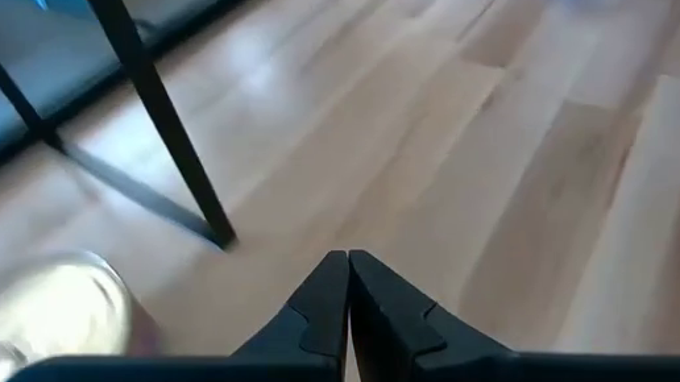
Camera-to-pixel (521, 157) range? Give it in mm. Reply in plain English. Answer: Looks like 258 millimeters.
Let me know the depth of pixel (198, 91). Give it in mm. Reply in plain English. Answer: Estimated at 345 millimeters.
How far apart are pixel (521, 157) and pixel (422, 257) in real space, point to point? Give it in mm. Reply in plain English. Answer: It comes to 92 millimeters.
the camera and pixel (422, 257) less than 100 millimeters apart? (Y/N) Answer: N.
Order pixel (191, 272) and pixel (81, 195) by distance to the camera: which is closest? Reply in plain English. Answer: Pixel (191, 272), it seems.
